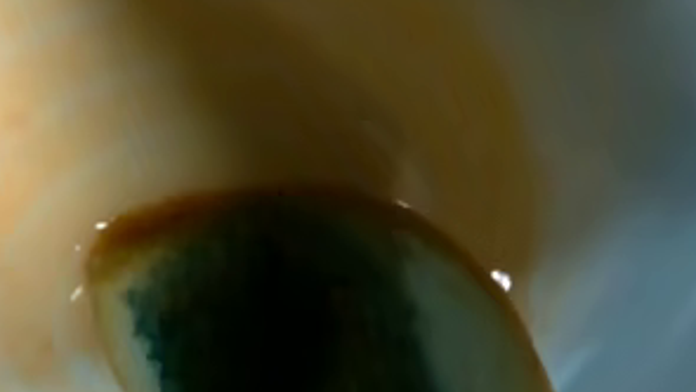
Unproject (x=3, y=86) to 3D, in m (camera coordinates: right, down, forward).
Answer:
(-0.030, -0.010, 0.065)

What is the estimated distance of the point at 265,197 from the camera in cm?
8.3

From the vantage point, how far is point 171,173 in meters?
0.078

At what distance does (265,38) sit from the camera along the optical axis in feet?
0.243

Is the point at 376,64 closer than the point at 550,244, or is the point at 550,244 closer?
the point at 376,64

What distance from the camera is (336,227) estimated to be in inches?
3.37

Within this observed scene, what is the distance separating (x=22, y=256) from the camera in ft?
0.244

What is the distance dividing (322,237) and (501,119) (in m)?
0.027

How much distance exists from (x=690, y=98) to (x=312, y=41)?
57mm

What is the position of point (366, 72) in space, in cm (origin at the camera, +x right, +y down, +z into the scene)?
(0.2, -1.3, 8.1)

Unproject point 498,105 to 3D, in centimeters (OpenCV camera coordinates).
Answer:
(1.8, -1.1, 9.2)

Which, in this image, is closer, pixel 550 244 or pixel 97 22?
pixel 97 22

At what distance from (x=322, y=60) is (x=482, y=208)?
0.109 feet

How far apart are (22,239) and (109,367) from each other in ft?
0.064

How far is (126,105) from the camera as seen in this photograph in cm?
7.2

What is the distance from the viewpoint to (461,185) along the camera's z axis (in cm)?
9.6

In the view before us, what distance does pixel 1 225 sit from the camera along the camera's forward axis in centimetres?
7.1

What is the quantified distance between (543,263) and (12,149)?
7.3cm

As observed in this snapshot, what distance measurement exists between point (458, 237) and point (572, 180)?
17 millimetres

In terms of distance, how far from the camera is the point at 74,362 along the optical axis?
83 millimetres
